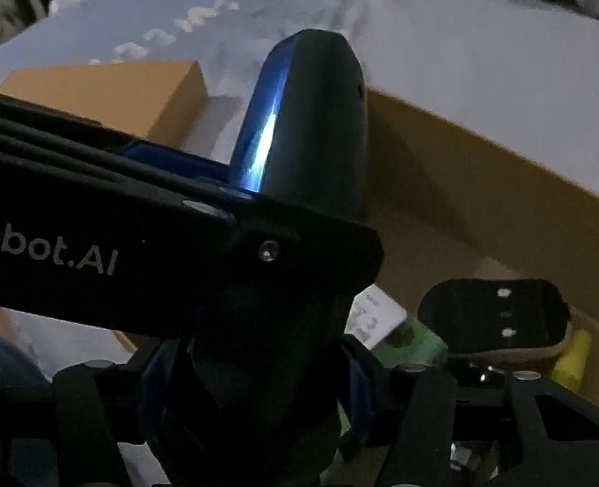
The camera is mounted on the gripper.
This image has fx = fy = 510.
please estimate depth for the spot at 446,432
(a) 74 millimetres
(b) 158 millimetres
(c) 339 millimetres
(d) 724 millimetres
a
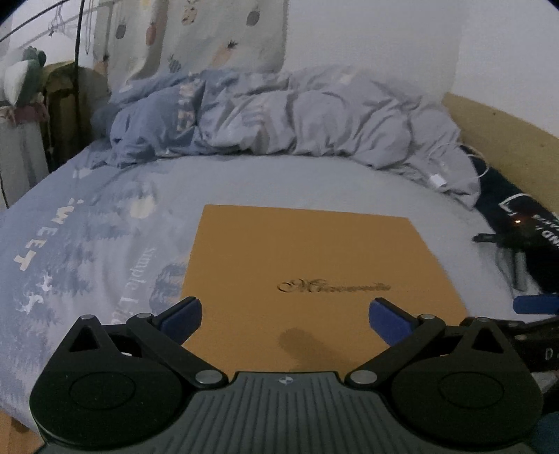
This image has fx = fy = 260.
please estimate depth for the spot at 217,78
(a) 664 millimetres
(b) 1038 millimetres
b
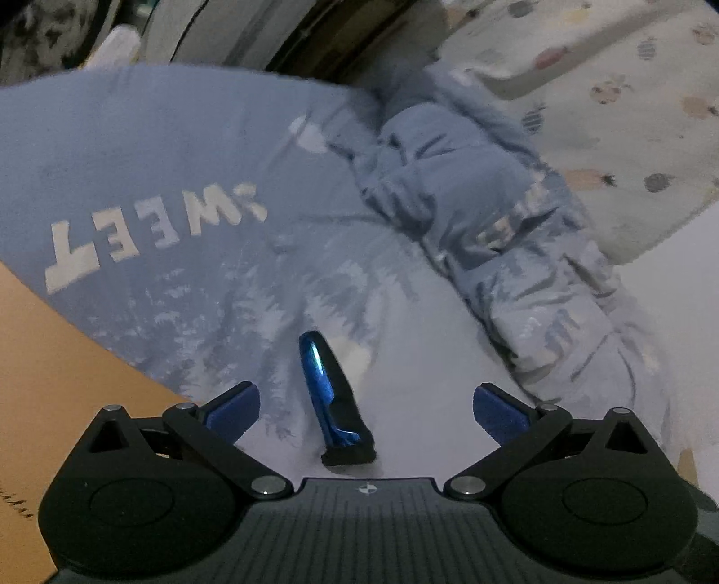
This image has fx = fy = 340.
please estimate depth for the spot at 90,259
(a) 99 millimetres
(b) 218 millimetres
b
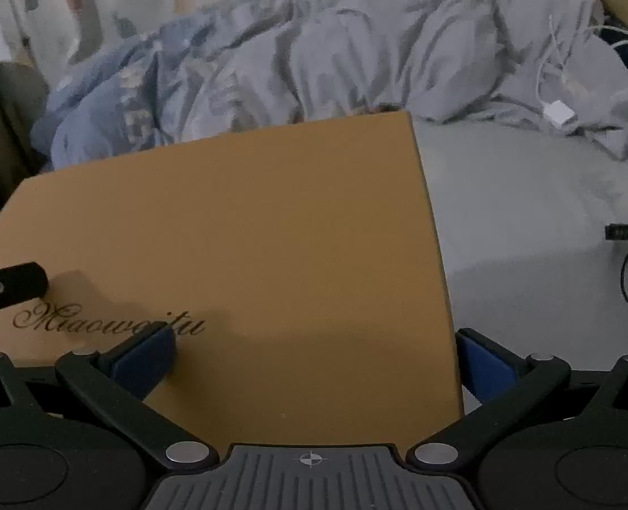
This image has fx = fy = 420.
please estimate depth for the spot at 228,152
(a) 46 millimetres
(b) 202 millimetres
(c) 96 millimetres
b
